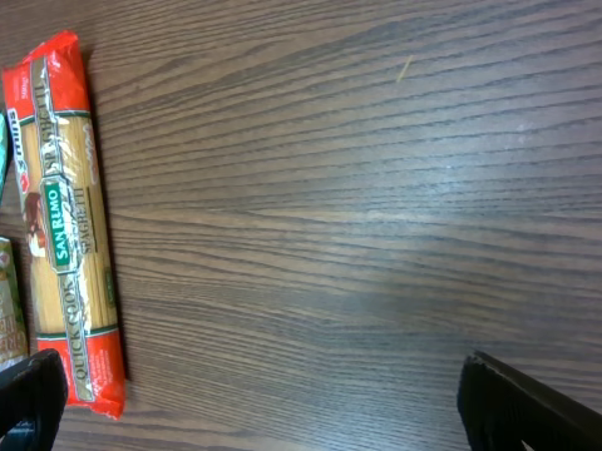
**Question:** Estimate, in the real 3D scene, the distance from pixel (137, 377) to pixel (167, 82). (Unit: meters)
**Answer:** 0.244 m

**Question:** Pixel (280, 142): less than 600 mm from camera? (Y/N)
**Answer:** Y

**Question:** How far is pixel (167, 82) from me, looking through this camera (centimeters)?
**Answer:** 31.2 cm

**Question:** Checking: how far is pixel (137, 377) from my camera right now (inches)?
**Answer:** 12.9 in

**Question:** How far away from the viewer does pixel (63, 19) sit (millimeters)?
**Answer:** 347 mm

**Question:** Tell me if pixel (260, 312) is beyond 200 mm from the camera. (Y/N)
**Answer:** Y

